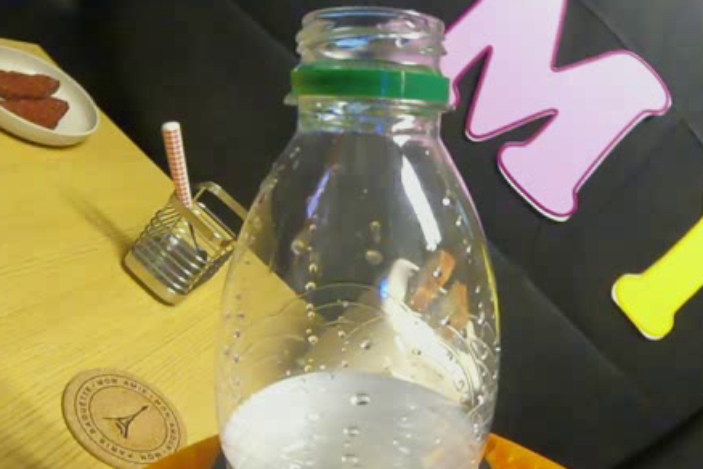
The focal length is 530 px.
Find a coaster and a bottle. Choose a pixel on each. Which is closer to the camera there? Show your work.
Coaster: pixel (124, 423), depth ≈ 28.8 cm
Bottle: pixel (360, 299), depth ≈ 9.2 cm
Depths: 9.2 < 28.8
Answer: bottle
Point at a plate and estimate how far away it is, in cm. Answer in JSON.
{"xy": [2, 58], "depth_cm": 61.4}
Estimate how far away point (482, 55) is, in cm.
65.5
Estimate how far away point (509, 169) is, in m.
0.682
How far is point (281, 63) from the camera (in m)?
0.686
